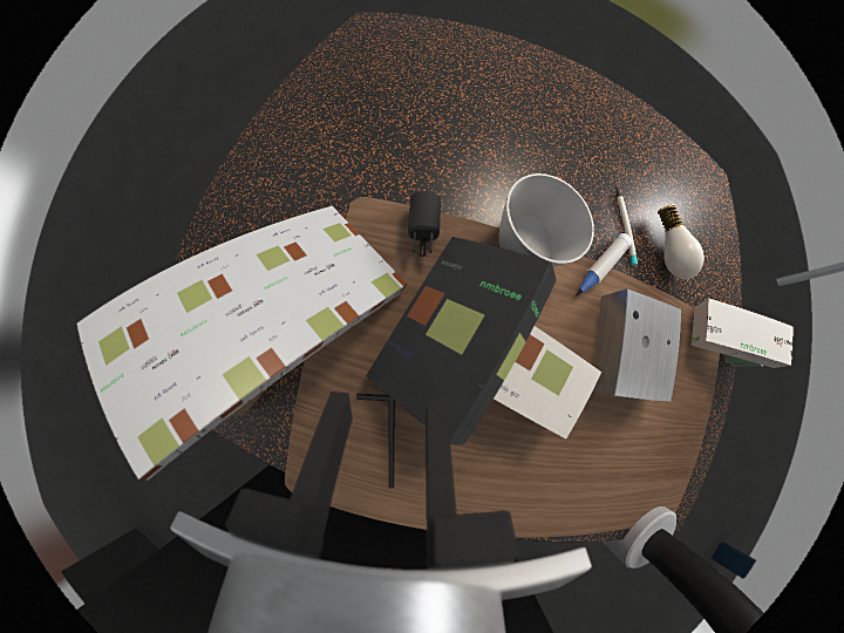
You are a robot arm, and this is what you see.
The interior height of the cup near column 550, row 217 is 5.2 cm.
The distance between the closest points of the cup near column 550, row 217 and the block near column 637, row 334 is 5.5 cm.
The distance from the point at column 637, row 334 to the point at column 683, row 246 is 12.4 cm.
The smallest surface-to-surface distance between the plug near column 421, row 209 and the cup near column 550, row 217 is 4.7 cm.
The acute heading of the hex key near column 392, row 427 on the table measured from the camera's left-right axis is 89 degrees.
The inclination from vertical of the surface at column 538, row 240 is 90 degrees.
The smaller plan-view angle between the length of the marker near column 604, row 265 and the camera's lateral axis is 40 degrees.
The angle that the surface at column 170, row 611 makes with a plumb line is 0 degrees.
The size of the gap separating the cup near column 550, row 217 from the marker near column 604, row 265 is 3.3 cm.
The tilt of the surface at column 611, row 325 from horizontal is 90 degrees.
